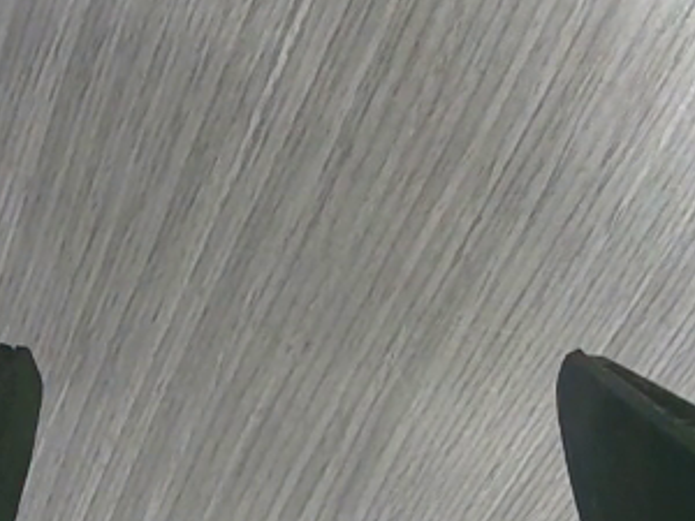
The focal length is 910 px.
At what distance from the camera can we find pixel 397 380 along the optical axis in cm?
22.2

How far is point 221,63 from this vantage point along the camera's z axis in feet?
0.665

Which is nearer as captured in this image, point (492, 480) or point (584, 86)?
point (584, 86)

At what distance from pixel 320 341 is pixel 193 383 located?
36mm

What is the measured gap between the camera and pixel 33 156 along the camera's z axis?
8.51 inches

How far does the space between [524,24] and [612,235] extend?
0.050m

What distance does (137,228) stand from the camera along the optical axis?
218 millimetres

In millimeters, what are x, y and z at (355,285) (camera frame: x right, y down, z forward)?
(2, 6, 215)

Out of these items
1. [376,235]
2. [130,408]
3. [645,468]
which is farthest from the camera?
[130,408]

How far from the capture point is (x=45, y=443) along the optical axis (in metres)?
0.242

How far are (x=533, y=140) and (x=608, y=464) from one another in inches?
3.54

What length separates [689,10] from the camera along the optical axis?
186 mm

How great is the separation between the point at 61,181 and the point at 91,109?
0.020m

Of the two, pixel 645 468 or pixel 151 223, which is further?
pixel 151 223

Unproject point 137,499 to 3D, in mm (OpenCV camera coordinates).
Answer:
(-57, 64, 244)

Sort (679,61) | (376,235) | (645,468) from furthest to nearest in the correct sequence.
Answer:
(376,235) → (679,61) → (645,468)

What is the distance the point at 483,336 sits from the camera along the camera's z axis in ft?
0.705

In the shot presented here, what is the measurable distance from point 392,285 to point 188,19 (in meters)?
0.076

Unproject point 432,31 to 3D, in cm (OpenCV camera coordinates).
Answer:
(1.8, -4.9, 19.4)

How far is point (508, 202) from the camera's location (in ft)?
0.668

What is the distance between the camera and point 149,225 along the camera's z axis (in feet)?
0.715

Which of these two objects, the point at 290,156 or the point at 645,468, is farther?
the point at 290,156

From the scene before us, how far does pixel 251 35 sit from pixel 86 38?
3.9cm
